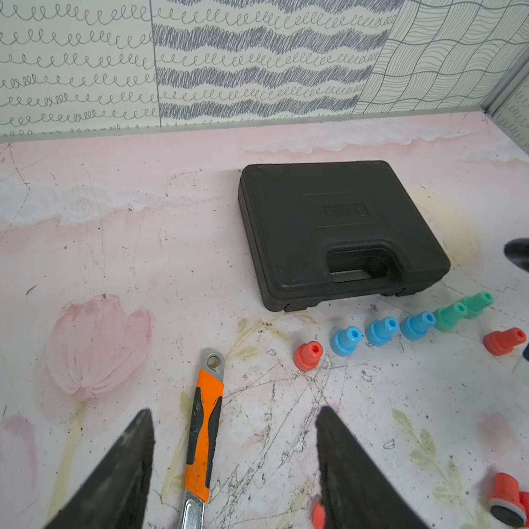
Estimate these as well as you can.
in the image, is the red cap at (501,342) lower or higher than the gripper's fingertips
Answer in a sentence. The red cap at (501,342) is higher in the image.
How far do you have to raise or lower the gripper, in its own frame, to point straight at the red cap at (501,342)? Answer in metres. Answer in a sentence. The up/down move of the end effector in its own frame that lines it up with the red cap at (501,342) is 0.163 metres down.
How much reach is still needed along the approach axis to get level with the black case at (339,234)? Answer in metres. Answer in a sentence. Ignoring sideways offset, the black case at (339,234) is ahead of the fingertips along the gripper's pointing direction by 0.270 metres.
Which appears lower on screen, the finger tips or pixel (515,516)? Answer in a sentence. In the photo, pixel (515,516) appears lower than the finger tips.
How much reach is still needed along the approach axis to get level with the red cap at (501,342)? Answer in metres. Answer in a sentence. Ignoring sideways offset, the red cap at (501,342) is ahead of the fingertips along the gripper's pointing direction by 0.216 metres.
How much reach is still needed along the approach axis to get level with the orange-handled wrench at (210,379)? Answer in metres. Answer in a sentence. Ignoring sideways offset, the orange-handled wrench at (210,379) is ahead of the fingertips along the gripper's pointing direction by 0.157 metres.
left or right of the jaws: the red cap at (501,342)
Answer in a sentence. The side of the gripper that the red cap at (501,342) is on is the right.
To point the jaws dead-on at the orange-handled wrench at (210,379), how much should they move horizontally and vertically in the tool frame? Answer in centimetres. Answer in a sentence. The alignment correction needed for the orange-handled wrench at (210,379) in the gripper's frame is 2.6 centimetres left and 15.4 centimetres down.
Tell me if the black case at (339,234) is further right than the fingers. Yes.
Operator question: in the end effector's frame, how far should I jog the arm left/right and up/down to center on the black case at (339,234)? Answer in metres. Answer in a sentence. The sideways and vertical offset from the gripper's axis to the black case at (339,234) is 0.126 metres right and 0.051 metres down.
